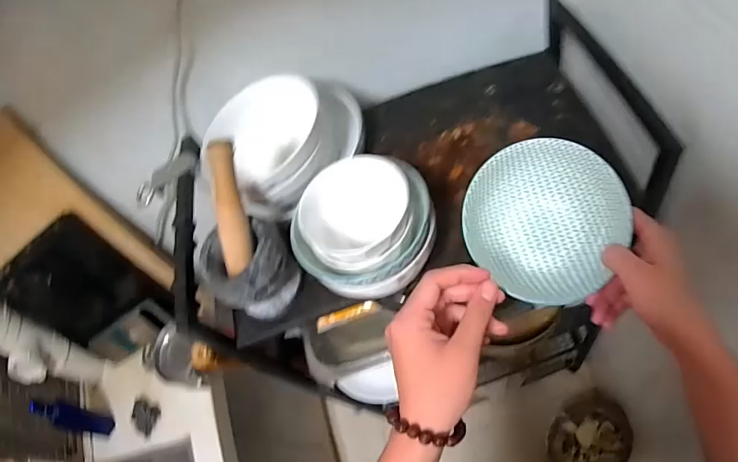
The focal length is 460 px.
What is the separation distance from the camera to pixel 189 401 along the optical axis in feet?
3.056

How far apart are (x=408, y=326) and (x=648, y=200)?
0.348 metres

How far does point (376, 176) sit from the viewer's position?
471mm

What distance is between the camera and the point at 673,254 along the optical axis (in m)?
0.327

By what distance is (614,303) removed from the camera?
36.9 centimetres

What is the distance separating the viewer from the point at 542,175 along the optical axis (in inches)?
15.11

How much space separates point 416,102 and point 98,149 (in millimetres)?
552

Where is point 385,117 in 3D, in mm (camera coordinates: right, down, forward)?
(20, -170, 679)

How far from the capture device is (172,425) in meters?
0.939

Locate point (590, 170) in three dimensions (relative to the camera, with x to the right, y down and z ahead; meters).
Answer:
(0.194, -0.058, 0.374)

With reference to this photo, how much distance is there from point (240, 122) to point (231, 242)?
224mm

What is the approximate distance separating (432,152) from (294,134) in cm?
20.0

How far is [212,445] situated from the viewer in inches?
34.43

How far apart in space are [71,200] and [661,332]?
3.032 ft

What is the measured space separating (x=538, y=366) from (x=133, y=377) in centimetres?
117.9

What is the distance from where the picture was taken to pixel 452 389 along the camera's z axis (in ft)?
1.071

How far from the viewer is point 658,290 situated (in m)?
0.315

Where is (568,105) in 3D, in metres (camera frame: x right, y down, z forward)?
(0.271, -0.183, 0.588)
